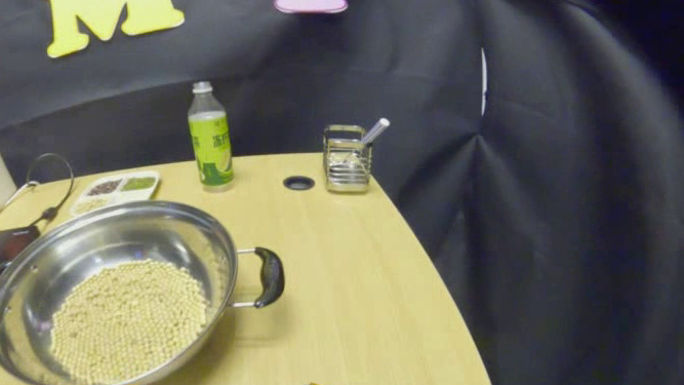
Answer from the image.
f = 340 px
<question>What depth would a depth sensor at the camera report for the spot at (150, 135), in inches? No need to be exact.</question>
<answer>The spot at (150, 135) sits about 28 in away.</answer>
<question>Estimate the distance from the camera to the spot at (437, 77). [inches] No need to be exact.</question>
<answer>33 in or so.</answer>
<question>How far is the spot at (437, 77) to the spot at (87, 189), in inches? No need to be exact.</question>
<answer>roughly 35 in</answer>
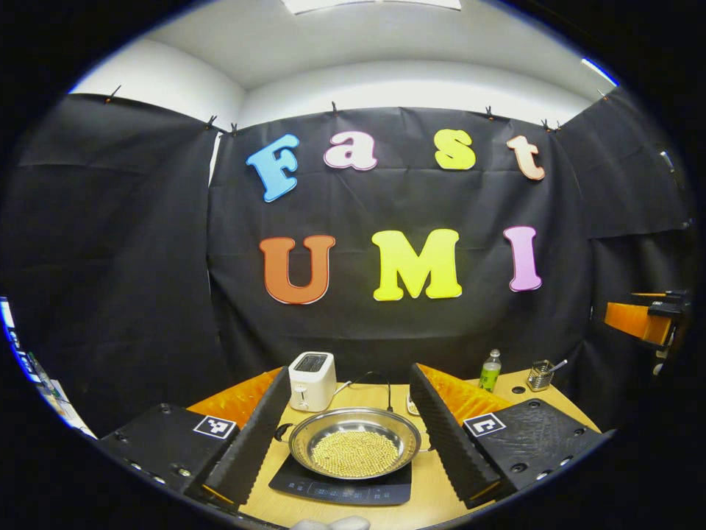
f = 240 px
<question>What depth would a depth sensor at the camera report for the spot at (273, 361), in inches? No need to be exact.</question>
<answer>The spot at (273, 361) sits about 35 in away.</answer>
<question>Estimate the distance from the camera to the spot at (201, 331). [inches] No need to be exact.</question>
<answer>32 in or so.</answer>
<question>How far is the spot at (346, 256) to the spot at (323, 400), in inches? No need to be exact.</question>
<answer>roughly 23 in</answer>
